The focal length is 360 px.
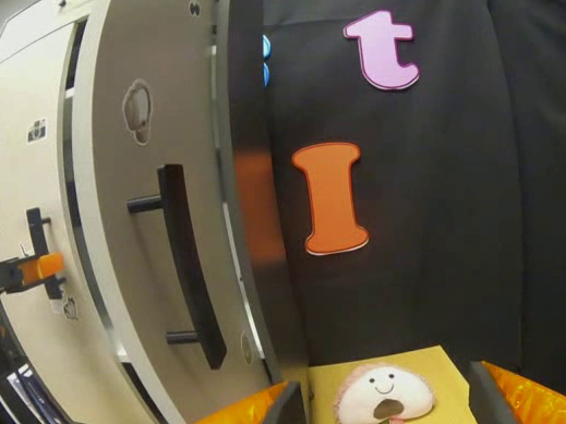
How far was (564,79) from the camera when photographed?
19.2cm

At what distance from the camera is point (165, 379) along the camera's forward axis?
0.062 m

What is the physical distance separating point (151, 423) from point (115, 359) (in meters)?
0.046

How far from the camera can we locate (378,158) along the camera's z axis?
0.880 ft

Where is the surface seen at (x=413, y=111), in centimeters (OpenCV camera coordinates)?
(10.3, -9.6, 26.2)

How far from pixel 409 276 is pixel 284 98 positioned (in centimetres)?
19.7

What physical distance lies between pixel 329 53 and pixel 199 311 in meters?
0.266

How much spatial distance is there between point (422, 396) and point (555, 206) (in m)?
0.200

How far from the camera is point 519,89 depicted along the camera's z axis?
9.32 inches

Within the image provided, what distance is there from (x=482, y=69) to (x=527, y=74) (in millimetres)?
42

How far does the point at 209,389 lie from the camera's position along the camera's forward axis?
8.2 centimetres

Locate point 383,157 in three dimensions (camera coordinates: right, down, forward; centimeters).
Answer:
(7.9, -5.0, 26.8)

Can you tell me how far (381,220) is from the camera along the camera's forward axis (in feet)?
0.892

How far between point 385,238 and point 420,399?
5.76 inches

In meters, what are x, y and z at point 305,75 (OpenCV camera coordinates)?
(0.013, -0.126, 0.267)

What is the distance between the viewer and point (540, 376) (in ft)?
0.772

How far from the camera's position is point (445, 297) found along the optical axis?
0.270 m

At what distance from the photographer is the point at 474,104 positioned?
0.835 feet
